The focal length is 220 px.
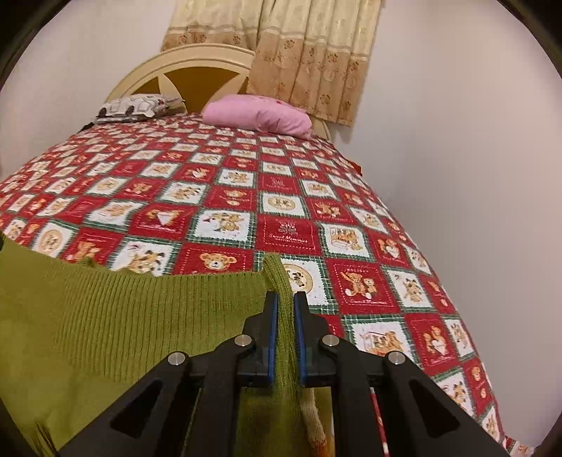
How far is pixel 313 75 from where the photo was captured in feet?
3.556

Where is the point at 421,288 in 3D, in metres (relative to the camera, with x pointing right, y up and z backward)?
(0.228, -0.076, -0.300)

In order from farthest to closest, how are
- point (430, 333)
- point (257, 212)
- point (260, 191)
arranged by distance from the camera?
point (260, 191) > point (257, 212) > point (430, 333)

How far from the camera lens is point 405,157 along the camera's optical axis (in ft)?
4.320

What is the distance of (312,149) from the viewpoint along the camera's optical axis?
826 mm

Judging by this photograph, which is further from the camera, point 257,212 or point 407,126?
point 407,126

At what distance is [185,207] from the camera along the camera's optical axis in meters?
0.322

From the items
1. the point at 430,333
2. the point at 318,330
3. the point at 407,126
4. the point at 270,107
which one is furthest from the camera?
the point at 407,126

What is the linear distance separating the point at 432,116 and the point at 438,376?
152.1cm

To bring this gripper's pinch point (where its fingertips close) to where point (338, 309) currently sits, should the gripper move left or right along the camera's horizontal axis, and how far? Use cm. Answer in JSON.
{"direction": "right", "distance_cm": 5.9}

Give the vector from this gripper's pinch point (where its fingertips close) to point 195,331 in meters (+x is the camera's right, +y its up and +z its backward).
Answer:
(-0.063, -0.026, -0.004)

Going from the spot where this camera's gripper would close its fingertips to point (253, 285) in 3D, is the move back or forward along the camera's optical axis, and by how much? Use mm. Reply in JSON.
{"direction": "forward", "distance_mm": 32}

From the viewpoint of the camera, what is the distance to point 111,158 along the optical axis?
43.1cm

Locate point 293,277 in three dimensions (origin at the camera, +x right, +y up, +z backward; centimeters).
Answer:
(1.2, -4.1, -25.5)

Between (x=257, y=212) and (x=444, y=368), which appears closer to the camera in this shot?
(x=444, y=368)

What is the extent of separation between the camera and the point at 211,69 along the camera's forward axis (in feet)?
3.344

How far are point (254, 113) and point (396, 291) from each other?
931 mm

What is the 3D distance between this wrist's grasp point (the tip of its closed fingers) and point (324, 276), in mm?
148

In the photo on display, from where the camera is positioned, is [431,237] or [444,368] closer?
[444,368]

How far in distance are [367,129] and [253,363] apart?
1723mm

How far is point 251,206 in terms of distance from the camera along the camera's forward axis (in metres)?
0.368

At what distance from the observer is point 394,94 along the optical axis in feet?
3.919

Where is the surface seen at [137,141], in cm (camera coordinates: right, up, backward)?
(-51.5, 35.7, -57.5)

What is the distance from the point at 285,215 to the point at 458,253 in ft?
3.839

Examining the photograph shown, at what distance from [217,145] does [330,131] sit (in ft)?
3.555

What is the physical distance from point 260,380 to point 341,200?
45.3 centimetres

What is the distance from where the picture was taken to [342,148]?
1.486m
